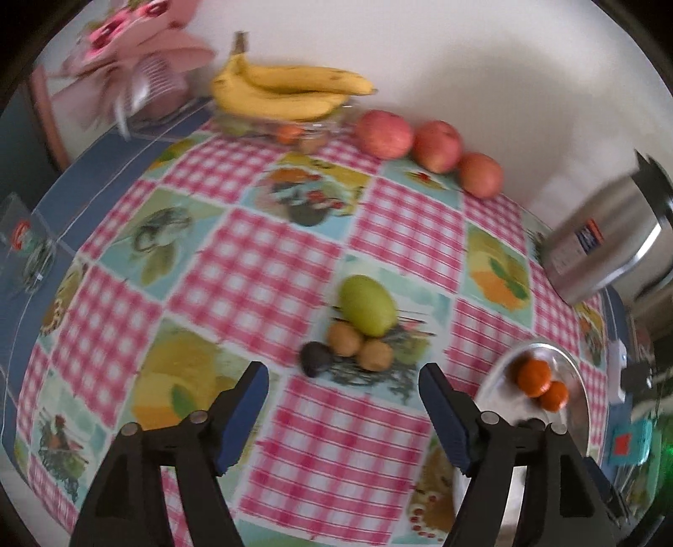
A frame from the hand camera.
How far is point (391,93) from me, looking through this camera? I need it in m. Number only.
0.292

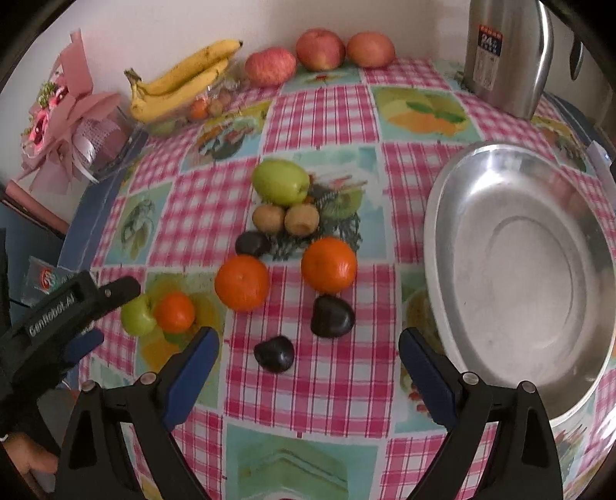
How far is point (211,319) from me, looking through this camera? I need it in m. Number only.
0.181

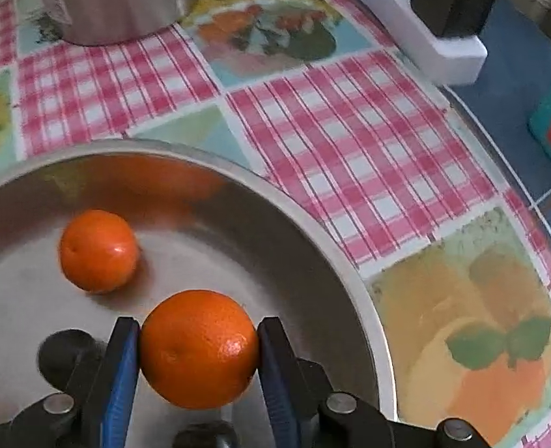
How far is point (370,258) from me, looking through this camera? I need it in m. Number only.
0.190

